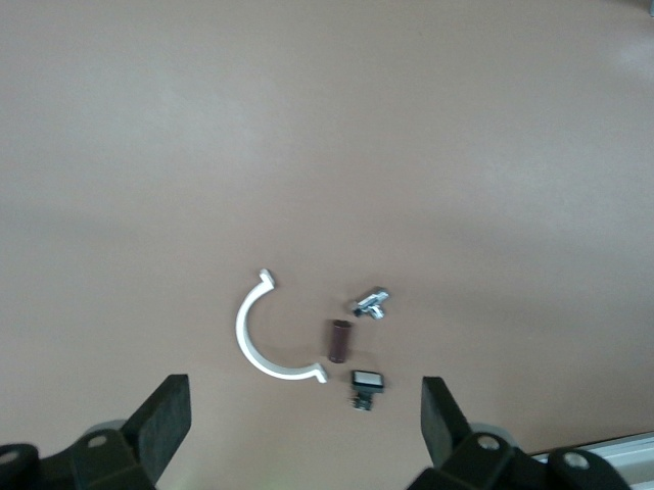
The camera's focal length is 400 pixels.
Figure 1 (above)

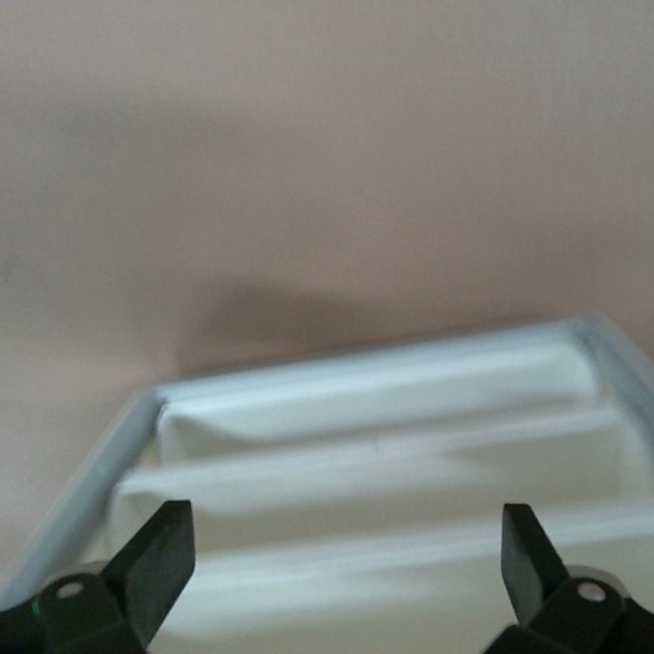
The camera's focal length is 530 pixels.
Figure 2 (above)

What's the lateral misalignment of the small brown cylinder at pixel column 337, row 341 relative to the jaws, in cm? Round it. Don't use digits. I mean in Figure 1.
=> Right by two centimetres.
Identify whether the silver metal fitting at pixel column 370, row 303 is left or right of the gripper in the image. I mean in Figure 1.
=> Right.
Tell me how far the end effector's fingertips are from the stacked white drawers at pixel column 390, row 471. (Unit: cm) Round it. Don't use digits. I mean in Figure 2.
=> Nine centimetres.
